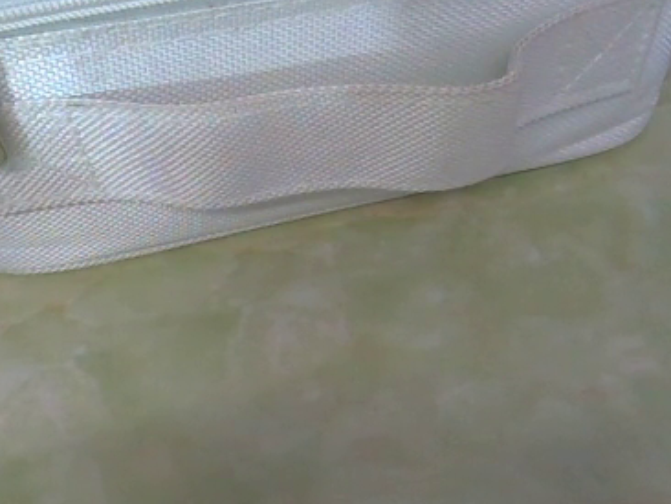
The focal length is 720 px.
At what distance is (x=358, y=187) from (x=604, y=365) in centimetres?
8.2

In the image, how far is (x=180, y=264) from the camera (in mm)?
217

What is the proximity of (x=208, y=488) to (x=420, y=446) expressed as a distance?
5.2 centimetres

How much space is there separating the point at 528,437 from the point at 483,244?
0.07 metres

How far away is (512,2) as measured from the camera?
0.607 ft

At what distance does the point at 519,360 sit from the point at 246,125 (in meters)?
0.10

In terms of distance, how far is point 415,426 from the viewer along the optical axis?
0.18m

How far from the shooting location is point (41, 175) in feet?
0.61

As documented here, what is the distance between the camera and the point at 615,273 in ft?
0.69

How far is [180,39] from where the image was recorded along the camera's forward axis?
169 millimetres

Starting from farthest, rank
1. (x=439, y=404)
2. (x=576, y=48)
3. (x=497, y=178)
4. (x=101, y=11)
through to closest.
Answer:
(x=497, y=178) > (x=576, y=48) > (x=439, y=404) > (x=101, y=11)

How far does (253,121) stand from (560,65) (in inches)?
3.48

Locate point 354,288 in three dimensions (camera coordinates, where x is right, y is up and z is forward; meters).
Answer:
(0.005, -0.011, 0.208)

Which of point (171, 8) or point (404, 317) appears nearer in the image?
point (171, 8)

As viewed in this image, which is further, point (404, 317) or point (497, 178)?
point (497, 178)

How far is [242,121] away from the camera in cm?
18.8

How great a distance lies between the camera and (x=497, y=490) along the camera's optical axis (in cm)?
16.4

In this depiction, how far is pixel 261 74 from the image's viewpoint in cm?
18.0

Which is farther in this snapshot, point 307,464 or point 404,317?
point 404,317

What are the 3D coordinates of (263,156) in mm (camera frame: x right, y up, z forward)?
(-20, 26, 195)

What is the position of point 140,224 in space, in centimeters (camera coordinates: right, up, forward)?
(-5.7, 0.8, 20.8)

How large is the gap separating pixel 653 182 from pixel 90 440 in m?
0.19

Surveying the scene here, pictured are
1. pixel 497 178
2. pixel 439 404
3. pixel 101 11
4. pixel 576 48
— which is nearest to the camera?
pixel 101 11
